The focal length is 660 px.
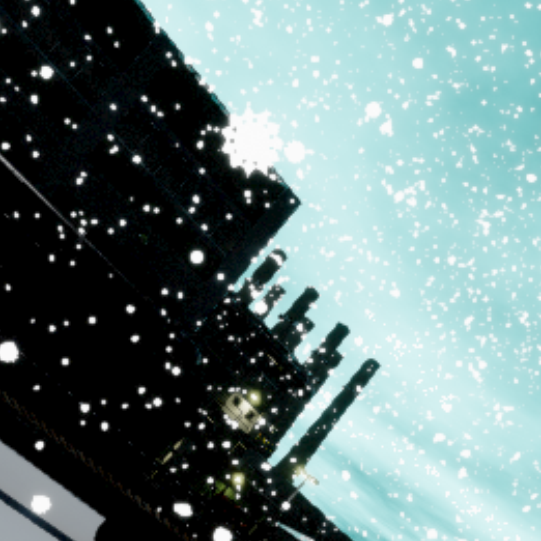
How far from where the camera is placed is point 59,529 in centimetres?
1292

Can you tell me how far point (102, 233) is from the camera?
26.8 metres

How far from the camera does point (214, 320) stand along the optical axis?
4685 centimetres

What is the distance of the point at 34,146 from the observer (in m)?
25.4

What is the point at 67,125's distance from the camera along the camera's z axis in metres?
26.1

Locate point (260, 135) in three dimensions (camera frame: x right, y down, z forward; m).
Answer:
(-0.04, -0.34, 1.92)

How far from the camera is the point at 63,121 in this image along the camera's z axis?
26.0 meters

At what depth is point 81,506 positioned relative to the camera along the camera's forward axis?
53.1ft

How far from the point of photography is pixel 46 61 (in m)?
25.7

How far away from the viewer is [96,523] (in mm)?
15918
